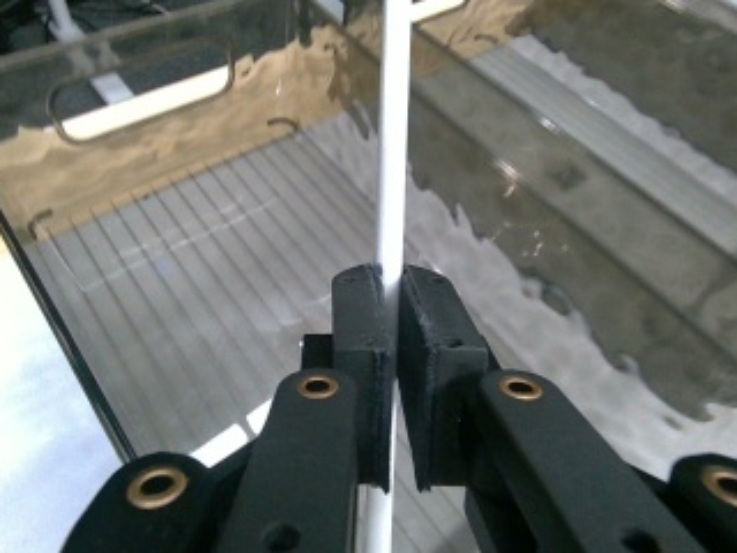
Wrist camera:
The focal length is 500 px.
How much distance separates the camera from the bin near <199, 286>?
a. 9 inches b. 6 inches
a. 9 inches
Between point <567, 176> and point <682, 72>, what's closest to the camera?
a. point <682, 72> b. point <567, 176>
b. point <567, 176>
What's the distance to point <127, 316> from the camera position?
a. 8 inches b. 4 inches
a. 8 inches
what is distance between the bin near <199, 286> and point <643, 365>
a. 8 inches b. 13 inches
a. 8 inches
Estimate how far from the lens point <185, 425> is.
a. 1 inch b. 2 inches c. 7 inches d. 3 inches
c. 7 inches
